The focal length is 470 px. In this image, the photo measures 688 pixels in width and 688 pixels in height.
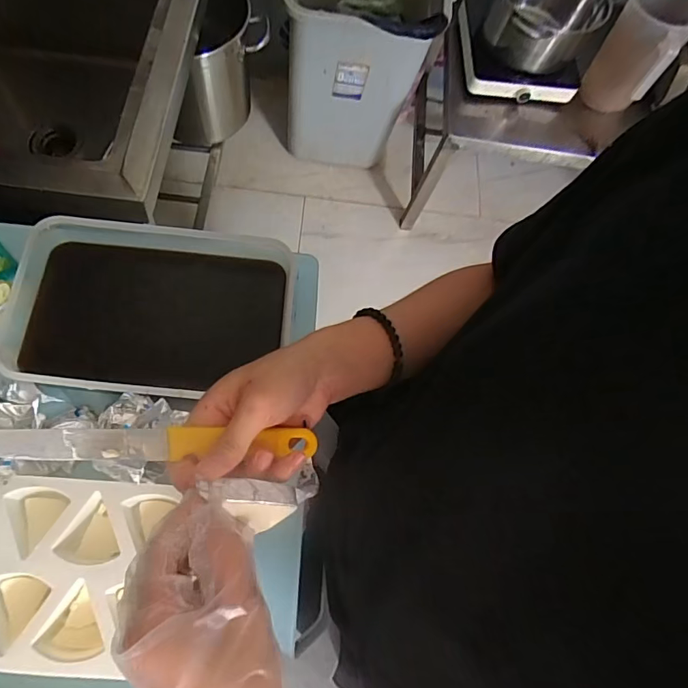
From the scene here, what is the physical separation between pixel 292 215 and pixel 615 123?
2.936 ft

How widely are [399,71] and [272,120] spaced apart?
0.509 meters

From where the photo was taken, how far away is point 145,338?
18.85 inches

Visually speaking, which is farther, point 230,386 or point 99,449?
point 230,386

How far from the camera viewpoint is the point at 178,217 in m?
1.228

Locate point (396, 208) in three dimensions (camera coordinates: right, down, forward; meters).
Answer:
(0.156, -0.449, 1.602)

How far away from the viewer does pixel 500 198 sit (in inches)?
67.91

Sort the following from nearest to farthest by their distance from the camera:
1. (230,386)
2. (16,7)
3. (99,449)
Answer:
(99,449) < (230,386) < (16,7)

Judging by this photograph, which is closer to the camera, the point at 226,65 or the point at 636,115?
the point at 226,65

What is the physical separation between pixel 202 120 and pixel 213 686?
1.292m

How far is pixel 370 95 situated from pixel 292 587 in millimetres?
1325

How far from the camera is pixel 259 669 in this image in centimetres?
19.7

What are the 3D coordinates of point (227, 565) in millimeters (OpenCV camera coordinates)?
(-56, 104, 216)

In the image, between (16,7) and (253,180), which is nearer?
(16,7)

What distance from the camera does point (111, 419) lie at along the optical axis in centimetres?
42.7

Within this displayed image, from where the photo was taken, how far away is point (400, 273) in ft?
5.151

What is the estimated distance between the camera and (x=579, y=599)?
1.510ft

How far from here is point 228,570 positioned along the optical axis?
0.703ft

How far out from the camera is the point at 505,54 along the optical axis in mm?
1305

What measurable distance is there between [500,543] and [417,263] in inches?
46.76

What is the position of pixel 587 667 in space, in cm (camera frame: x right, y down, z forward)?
(18.8, 25.7, 41.4)

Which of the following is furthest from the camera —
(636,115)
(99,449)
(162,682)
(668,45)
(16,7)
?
(636,115)

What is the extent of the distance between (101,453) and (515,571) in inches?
15.96
